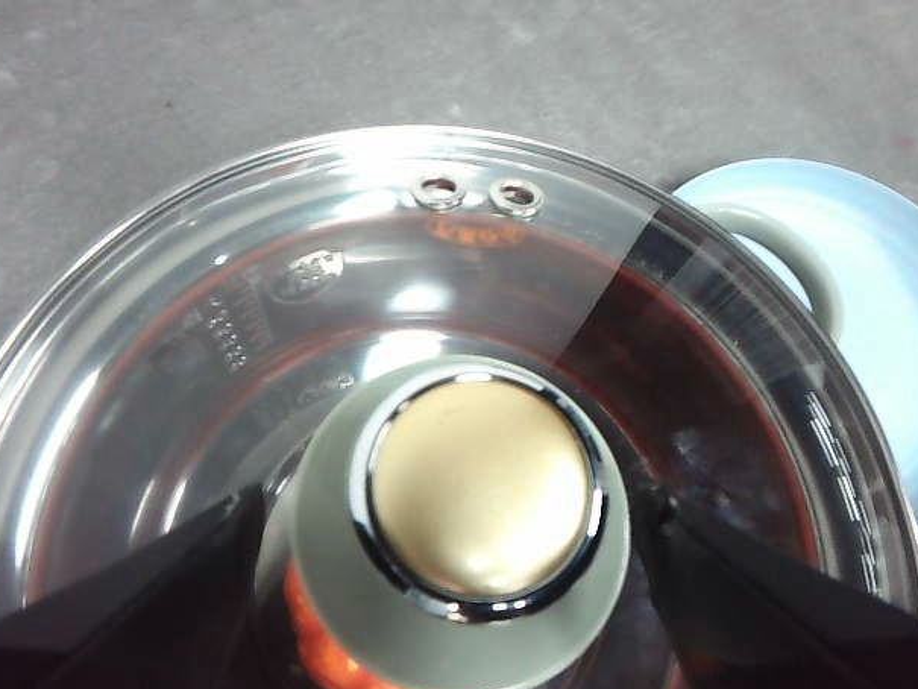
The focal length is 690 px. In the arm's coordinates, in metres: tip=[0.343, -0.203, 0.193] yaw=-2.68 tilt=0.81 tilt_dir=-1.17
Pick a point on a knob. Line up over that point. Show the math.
Knob: at (478, 524)
Where the gripper would land: (451, 504)
Gap right in the image ≈ 0.004 m
Gap up in the image ≈ -0.008 m
Image right, in the arm's axes = (cos(yaw), sin(yaw)) = (cos(-2.68), sin(-2.68)) = (-0.895, -0.445)
Image up, in the arm's axes = (-sin(yaw), cos(yaw)) = (0.445, -0.895)
Move = gap right × image right + gap up × image up = 0.004 × (-0.895, -0.445) + (-0.008) × (0.445, -0.895) = (-0.007, 0.005) m
New position = tip + move = (0.343, -0.203) + (-0.007, 0.005) = (0.336, -0.198) m
Length of the move = √((-0.007)² + 0.005²) = 0.009 m
Lined up before moving (within 0.02 m)? 0.009 < 0.02, so yes
